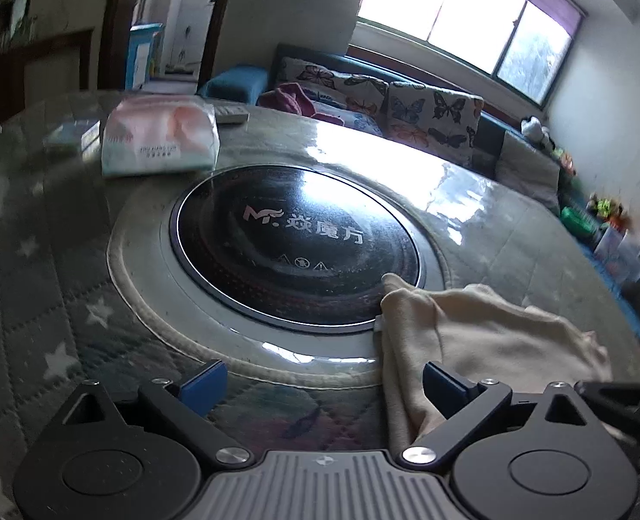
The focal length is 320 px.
**Question:** Tell me which of the round cooktop at (x=294, y=250) and the quilted table at (x=57, y=285) sits nearer to the lens.
A: the quilted table
B: the round cooktop
**Answer:** A

**Question:** what is distance between the round cooktop at (x=294, y=250) and the quilted table at (x=57, y=285)
A: 191 mm
B: 300 mm
**Answer:** A

**Question:** quick q: the point at (x=447, y=301) farther from cam than the point at (x=104, y=293)?
A: No
B: Yes
**Answer:** B

**Question:** Distance from camera to the point at (x=481, y=350): does it exceed 440 mm?
A: No
B: Yes
**Answer:** A

**Question:** The point at (x=381, y=73) and the point at (x=447, y=301): distance?
A: 2816 mm
B: 1220 mm
C: 4279 mm
D: 1854 mm
**Answer:** D

